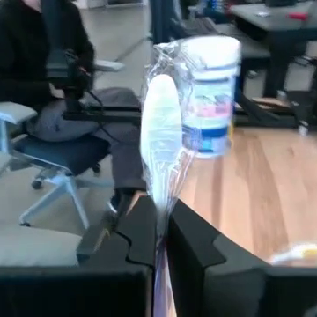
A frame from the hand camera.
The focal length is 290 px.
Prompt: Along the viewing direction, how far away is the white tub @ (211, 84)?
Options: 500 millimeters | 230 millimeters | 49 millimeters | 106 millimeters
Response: 500 millimeters

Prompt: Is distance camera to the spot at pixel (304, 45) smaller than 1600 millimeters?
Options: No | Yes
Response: Yes

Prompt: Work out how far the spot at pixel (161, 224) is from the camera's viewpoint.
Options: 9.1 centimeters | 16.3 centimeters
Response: 9.1 centimeters

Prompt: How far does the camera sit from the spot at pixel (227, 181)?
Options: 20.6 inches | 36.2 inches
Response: 20.6 inches

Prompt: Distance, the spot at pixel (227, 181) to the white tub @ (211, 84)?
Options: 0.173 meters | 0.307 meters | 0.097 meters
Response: 0.173 meters

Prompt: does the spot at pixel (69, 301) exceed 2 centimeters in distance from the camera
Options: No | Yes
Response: Yes

